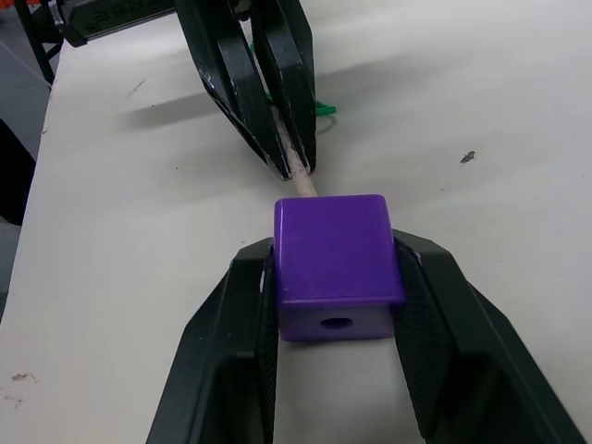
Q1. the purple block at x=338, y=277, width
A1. 1 in.

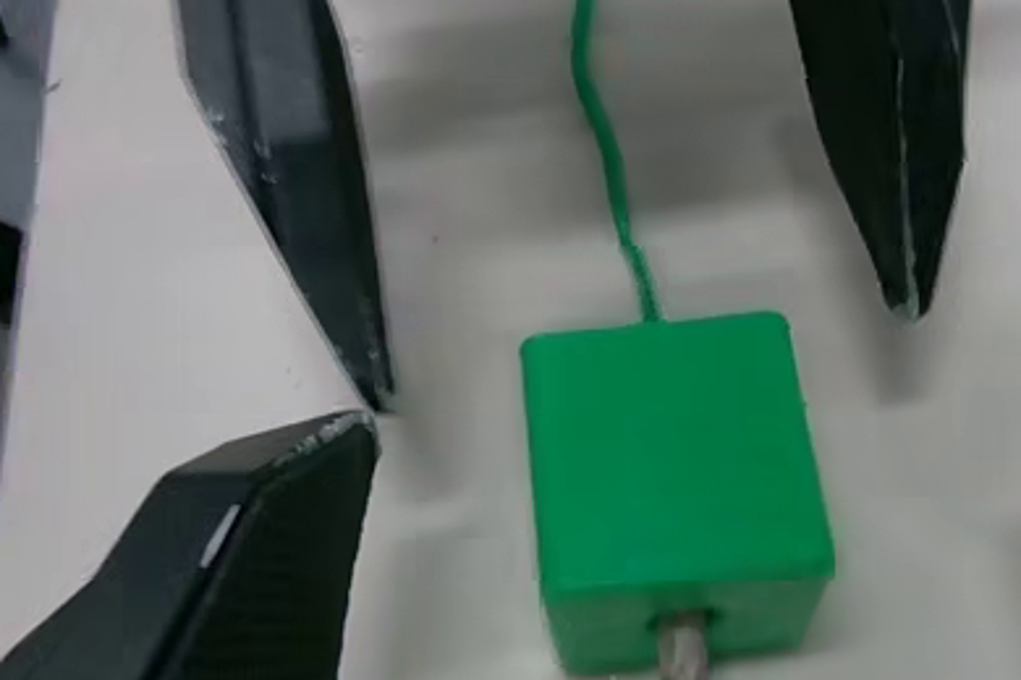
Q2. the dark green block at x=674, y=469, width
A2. 1 in.

